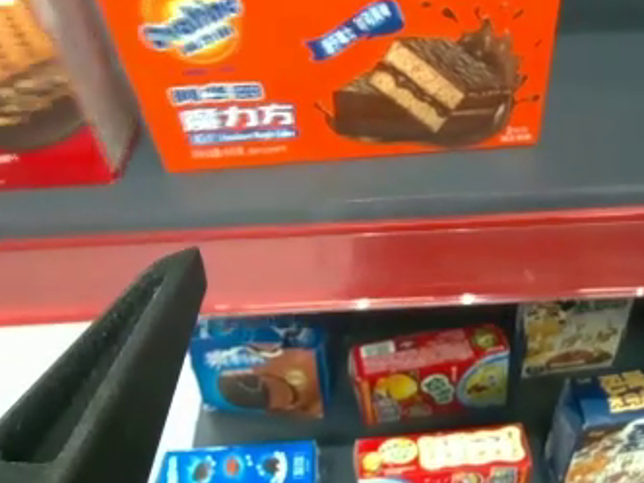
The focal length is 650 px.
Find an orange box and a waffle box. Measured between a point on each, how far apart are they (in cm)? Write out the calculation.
Orange box: pixel (313, 59), depth ≈ 24.7 cm
Waffle box: pixel (631, 412), depth ≈ 48.6 cm
Gap in the image plane ≈ 26.9 cm
Depth gap = 48.6 − 24.7 = 23.9 cm
Total distance = √(gap in the image plane² + depth gap²) = √(26.9² + 23.9²) = 36.0 cm
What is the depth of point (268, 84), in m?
0.254
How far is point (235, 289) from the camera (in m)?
0.273
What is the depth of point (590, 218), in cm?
26.6
